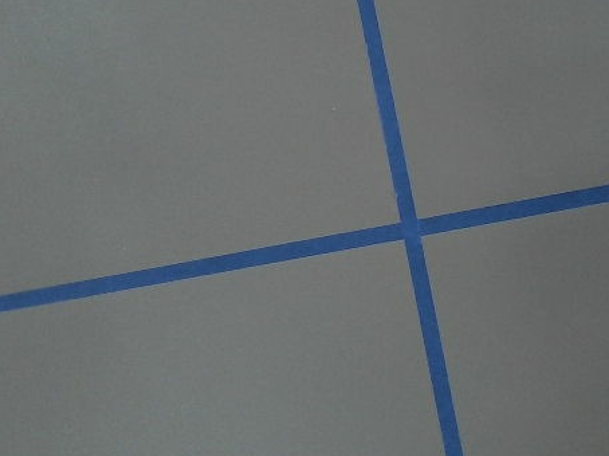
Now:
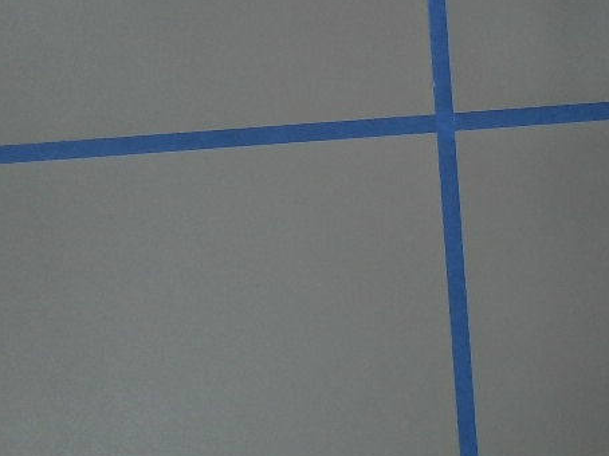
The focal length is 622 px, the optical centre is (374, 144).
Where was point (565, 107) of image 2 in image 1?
[520, 203]
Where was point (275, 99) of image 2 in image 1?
[255, 225]
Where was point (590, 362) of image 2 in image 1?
[576, 443]
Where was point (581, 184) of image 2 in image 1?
[544, 273]
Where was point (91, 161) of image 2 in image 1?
[98, 298]
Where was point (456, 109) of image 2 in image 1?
[419, 215]
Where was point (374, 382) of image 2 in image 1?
out of view
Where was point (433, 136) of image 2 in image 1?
[401, 243]
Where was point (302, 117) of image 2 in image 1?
[280, 238]
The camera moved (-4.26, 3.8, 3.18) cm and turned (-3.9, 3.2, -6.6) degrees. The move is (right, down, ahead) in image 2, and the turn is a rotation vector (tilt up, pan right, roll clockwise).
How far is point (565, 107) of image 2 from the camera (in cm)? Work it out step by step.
In image 1: (520, 203)
Lens distortion: small
Corrected for the turn = (520, 203) rotated by (3.9, -3.2, 6.6) degrees = (478, 174)
Shift in x = 478 - 565 = -87 px
Pixels from centre = 478 - 374 = 104 px
Depth = (focal length * move right - pixels from centre * move ahead) / shift = (622 * (-4.26) - 104 * 3.18) / (-87) = (-2649.72 - 330.72) / (-87) = -2980.44 / (-87) = 34.3 cm
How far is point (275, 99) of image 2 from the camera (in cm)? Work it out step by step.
In image 1: (255, 225)
Lens distortion: small
Corrected for the turn = (255, 225) rotated by (3.9, -3.2, 6.6) degrees = (213, 167)
Shift in y = 167 - 99 = 68 px
Pixels from centre = 167 - 144 = 23 px
Depth = (focal length * move down - pixels from centre * move ahead) / shift = (622 * 3.8 - 23 * 3.18) / 68 = (2363.6 - 73.14) / 68 = 2290.46 / 68 = 33.7 cm
